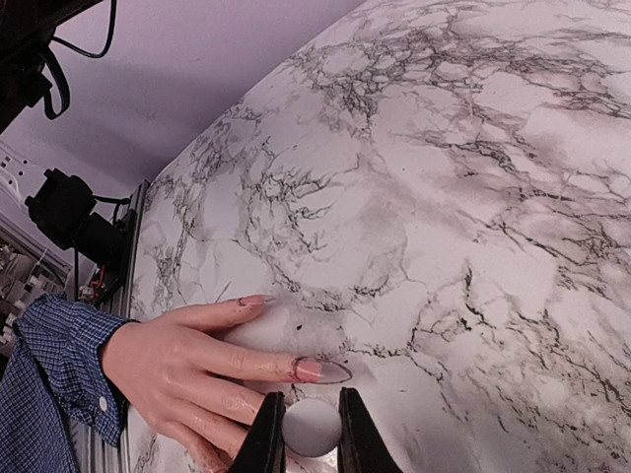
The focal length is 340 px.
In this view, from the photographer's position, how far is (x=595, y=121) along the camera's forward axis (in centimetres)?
13.2

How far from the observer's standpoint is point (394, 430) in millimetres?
115

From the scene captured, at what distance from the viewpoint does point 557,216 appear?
0.405ft

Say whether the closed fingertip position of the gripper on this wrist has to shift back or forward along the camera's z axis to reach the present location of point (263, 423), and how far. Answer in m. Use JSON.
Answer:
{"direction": "back", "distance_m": 0.022}

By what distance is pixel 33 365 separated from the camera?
33.2cm

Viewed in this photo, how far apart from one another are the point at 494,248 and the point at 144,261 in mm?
362

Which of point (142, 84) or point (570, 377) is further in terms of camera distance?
point (142, 84)

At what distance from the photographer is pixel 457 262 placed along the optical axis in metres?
0.144

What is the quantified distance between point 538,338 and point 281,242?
0.168 metres

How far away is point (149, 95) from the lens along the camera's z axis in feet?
1.811

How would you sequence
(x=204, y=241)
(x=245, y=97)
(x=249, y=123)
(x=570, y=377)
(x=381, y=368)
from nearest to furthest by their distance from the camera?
(x=570, y=377) < (x=381, y=368) < (x=204, y=241) < (x=249, y=123) < (x=245, y=97)

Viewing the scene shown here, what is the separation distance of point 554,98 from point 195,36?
1.908 ft

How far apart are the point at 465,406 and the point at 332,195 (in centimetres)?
15.7

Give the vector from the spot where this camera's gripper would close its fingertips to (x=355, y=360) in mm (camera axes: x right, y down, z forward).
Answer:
(21, 5, 52)

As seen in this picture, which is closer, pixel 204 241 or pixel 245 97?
pixel 204 241

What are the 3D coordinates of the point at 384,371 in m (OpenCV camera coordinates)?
(0.033, 0.058, 0.135)

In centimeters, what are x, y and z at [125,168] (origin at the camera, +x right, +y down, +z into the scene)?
(-36.5, -13.1, 60.7)

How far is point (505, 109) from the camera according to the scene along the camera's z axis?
17.7 centimetres

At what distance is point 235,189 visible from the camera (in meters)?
0.328

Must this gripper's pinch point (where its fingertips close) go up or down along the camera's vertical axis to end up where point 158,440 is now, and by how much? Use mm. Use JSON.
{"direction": "down", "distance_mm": 86}

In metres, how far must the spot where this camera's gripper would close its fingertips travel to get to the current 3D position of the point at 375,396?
0.048

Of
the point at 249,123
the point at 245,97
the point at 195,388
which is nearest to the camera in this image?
the point at 195,388

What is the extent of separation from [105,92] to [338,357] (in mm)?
623

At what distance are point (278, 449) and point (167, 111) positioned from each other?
643 mm

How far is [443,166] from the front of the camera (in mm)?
184

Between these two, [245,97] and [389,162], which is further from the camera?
[245,97]

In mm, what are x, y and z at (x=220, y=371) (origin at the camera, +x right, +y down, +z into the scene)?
(-45, 71, 162)
